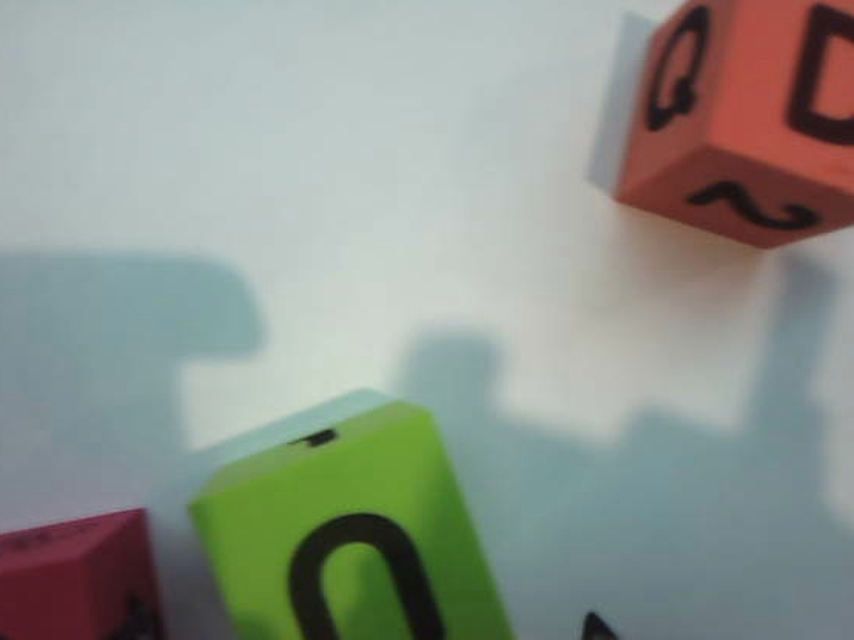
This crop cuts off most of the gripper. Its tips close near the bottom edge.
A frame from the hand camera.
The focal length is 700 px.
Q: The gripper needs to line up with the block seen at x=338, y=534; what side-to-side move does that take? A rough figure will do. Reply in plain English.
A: 0.01 m left, more or less.
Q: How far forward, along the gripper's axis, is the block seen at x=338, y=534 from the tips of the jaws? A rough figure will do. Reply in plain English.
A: That'd be 0.04 m.
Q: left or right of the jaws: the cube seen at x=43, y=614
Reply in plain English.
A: My answer: left.
